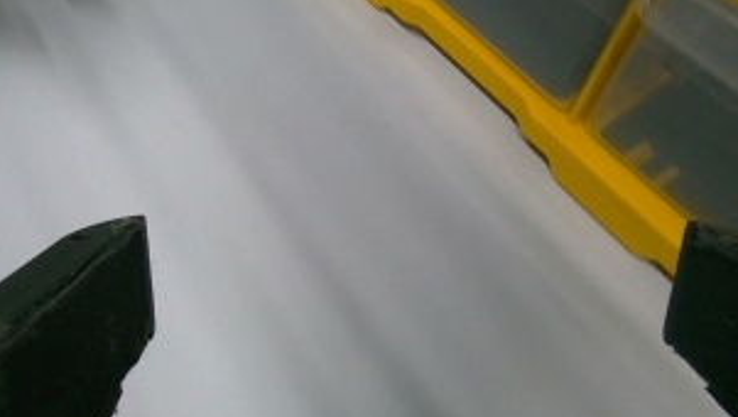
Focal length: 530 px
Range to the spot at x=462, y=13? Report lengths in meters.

approximately 0.265 m

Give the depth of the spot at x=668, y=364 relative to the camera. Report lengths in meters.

approximately 0.212 m

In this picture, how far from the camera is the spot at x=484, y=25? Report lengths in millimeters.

approximately 256 mm

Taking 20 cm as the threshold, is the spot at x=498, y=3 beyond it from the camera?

yes

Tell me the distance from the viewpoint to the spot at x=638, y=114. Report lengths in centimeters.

approximately 21.1 cm

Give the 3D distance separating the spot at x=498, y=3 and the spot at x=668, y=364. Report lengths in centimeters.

approximately 16.7 cm

